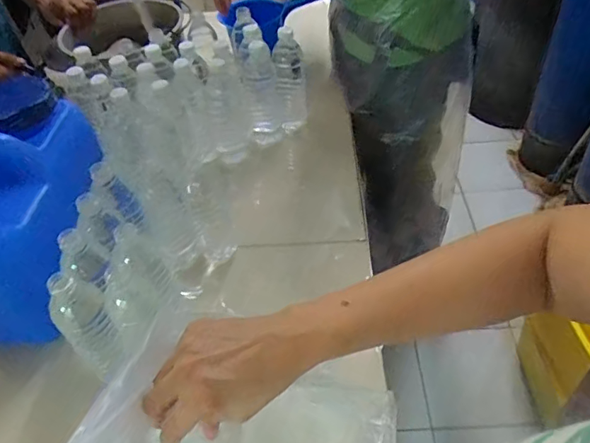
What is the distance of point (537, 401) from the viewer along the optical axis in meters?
1.45

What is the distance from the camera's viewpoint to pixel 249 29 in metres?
0.95

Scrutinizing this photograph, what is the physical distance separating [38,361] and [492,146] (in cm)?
228.4

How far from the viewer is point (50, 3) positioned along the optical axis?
1105 mm

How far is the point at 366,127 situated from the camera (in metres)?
1.09

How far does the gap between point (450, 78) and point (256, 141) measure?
0.47 meters

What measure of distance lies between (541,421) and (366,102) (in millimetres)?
1091

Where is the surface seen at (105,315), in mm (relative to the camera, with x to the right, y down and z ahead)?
(-224, 111, 578)

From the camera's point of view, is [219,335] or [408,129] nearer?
[219,335]

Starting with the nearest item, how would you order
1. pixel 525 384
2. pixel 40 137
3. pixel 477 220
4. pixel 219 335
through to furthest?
1. pixel 219 335
2. pixel 40 137
3. pixel 525 384
4. pixel 477 220

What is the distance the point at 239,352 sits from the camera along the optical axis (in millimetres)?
338

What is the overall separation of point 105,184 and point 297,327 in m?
0.44

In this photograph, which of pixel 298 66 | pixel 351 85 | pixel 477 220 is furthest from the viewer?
pixel 477 220

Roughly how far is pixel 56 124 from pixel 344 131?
0.66 metres

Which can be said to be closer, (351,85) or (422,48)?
(422,48)

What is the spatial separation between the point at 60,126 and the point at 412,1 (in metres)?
0.70

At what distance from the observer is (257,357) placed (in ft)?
1.12

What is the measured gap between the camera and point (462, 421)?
57.08 inches

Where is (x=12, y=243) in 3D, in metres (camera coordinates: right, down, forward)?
(-0.354, 0.028, 0.613)

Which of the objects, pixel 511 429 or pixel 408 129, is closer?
pixel 408 129

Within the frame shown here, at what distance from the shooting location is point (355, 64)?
1.06m

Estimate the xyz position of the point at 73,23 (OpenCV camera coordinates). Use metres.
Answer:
(-0.507, -0.452, 1.121)

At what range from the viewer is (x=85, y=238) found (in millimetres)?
617
